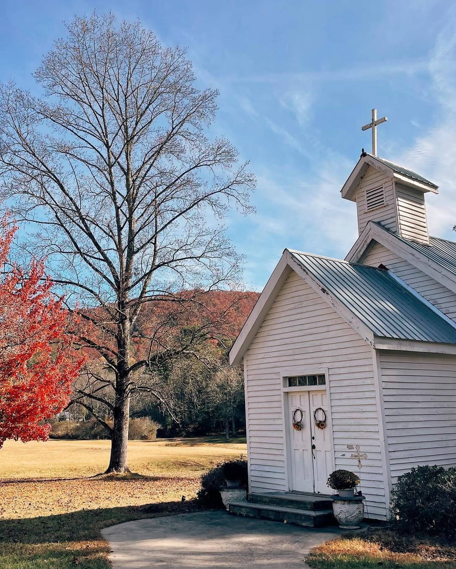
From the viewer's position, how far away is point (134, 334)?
22.5 meters

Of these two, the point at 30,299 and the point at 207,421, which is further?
the point at 207,421

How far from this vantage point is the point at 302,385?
12.8 meters

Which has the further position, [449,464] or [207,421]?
[207,421]

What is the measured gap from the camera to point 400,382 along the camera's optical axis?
451 inches

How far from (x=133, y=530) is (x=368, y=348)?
5.94m

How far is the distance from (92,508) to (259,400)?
5035 mm

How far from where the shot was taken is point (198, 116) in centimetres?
2325

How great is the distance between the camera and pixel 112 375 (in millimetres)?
42581

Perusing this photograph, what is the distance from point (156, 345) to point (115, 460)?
16.3 feet

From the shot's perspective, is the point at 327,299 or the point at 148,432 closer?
the point at 327,299

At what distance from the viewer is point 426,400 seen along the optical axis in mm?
11939

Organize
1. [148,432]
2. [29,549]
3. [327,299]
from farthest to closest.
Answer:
1. [148,432]
2. [327,299]
3. [29,549]

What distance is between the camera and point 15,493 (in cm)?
1674

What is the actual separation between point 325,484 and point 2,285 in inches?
407

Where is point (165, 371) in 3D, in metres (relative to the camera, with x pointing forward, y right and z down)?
(23.98, -2.79, 3.85)

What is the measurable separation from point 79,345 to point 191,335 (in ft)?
14.8

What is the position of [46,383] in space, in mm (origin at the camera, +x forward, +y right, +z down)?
(15464, -5236, 2844)

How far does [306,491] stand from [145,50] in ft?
61.6

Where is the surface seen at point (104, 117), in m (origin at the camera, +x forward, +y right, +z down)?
(23.09, -5.20, -7.02)

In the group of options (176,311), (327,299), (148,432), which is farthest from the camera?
(148,432)

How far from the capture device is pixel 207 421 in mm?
55749

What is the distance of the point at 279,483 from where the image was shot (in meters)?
12.7
